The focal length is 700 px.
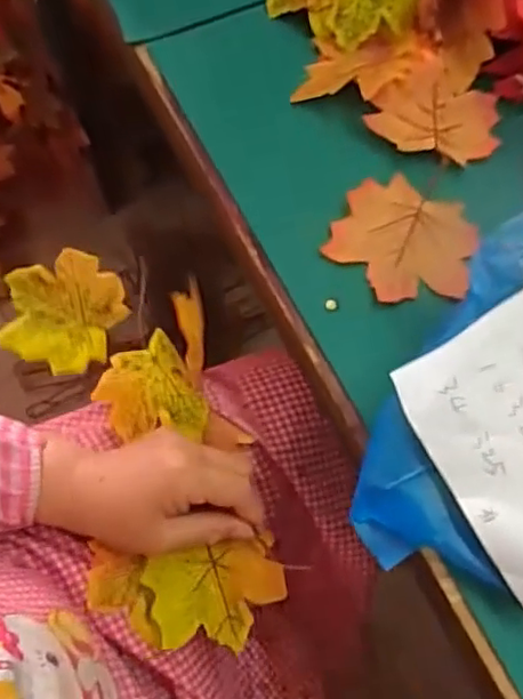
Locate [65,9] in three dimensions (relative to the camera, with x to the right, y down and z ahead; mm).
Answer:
(-260, -451, 966)

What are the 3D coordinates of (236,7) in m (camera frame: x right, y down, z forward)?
(-0.018, -0.252, 0.534)

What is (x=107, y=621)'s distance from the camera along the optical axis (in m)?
0.44

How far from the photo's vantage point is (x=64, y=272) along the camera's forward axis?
1.675ft

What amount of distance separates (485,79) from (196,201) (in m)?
0.83

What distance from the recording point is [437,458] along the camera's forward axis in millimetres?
357

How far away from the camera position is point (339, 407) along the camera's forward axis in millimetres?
409

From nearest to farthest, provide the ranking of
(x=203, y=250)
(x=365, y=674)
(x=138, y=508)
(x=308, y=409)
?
(x=138, y=508) < (x=308, y=409) < (x=365, y=674) < (x=203, y=250)

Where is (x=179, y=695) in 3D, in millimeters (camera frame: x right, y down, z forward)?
(-53, 223, 444)

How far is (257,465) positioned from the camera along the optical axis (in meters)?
0.50

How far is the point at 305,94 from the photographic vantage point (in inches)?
19.34

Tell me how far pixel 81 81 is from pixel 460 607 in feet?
3.26

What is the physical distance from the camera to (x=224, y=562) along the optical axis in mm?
469

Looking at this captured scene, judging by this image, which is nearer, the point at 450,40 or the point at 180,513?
the point at 180,513

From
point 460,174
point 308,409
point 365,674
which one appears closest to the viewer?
point 460,174

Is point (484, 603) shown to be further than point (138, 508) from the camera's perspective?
No

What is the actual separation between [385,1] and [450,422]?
0.31 metres

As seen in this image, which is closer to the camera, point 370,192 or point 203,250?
point 370,192

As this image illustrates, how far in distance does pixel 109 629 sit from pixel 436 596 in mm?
207

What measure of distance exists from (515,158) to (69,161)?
97.6 cm

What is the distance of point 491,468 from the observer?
0.35m

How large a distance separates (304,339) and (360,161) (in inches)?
5.82

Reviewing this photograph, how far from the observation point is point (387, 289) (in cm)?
43.3
